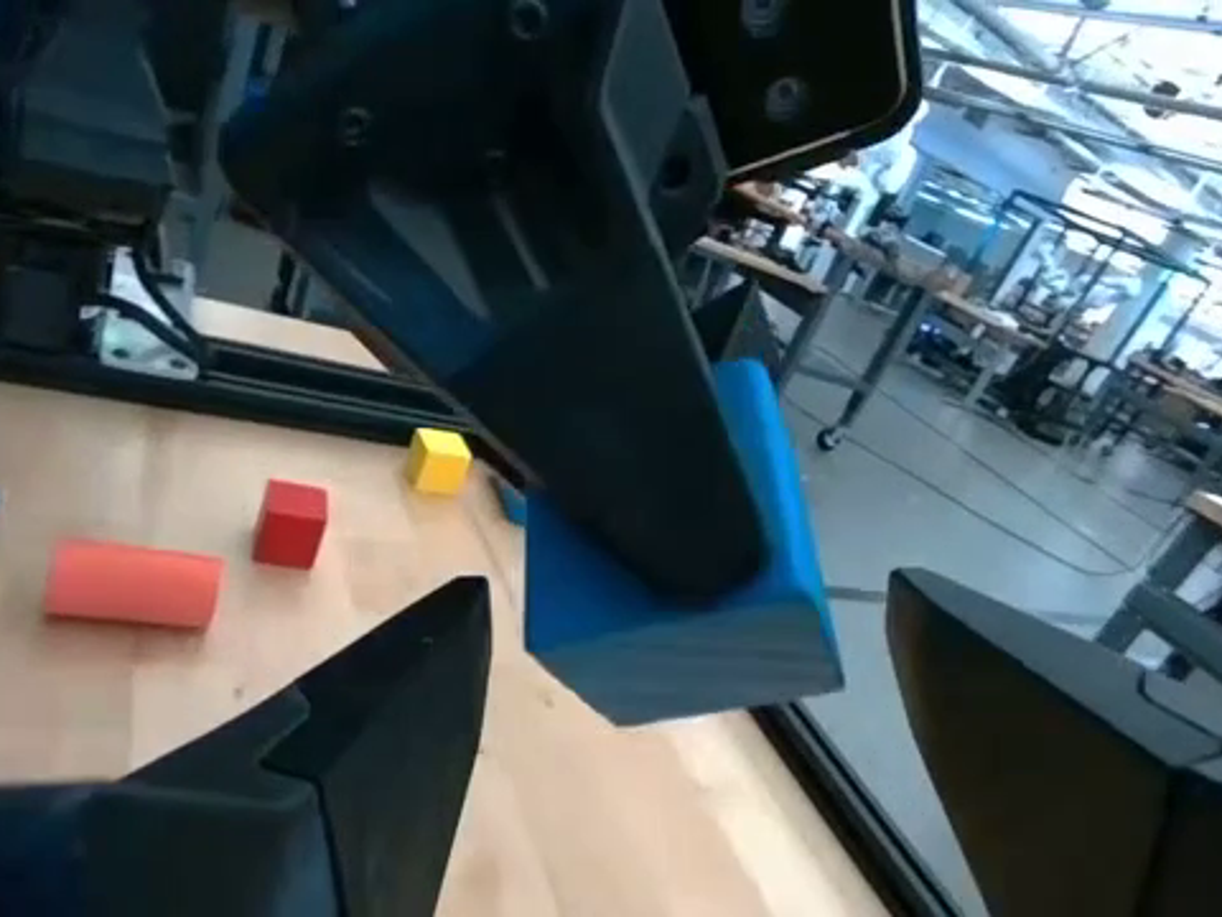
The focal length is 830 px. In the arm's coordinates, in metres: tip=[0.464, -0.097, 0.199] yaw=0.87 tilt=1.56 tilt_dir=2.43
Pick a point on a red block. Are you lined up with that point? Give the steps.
Red block: pixel (294, 520)
Going straight down, the gripper lands at: (681, 601)
Error right in the picture ≈ -0.105 m
Error up in the picture ≈ 0.261 m
Picture right, in the arm's axes = (cos(yaw), sin(yaw)) = (cos(0.87), sin(0.87)) = (0.645, 0.764)
Picture up, in the arm's axes = (-sin(yaw), cos(yaw)) = (-0.764, 0.645)
Move = error right · picture right + error up · picture up = -0.105 · (0.645, 0.764) + 0.261 · (-0.764, 0.645) = (-0.267, 0.088) m
Goal = tip + move = (0.464, -0.097) + (-0.267, 0.088) = (0.197, -0.009) m
Distance to move = √((-0.267)² + 0.088²) = 0.281 m
Lined up (within 0.02 m)? 0.281 ≥ 0.02, so no
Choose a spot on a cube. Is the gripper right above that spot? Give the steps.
Cube: pixel (439, 457)
Going straight down, the gripper lands at: (681, 601)
Error right in the picture ≈ -0.056 m
Error up in the picture ≈ 0.377 m
Picture right, in the arm's axes = (cos(yaw), sin(yaw)) = (cos(0.87), sin(0.87)) = (0.645, 0.764)
Picture up, in the arm's axes = (-sin(yaw), cos(yaw)) = (-0.764, 0.645)
Move = error right · picture right + error up · picture up = -0.056 · (0.645, 0.764) + 0.377 · (-0.764, 0.645) = (-0.324, 0.200) m
Goal = tip + move = (0.464, -0.097) + (-0.324, 0.200) = (0.140, 0.103) m
Distance to move = √((-0.324)² + 0.200²) = 0.381 m
Lined up (within 0.02 m)? 0.381 ≥ 0.02, so no
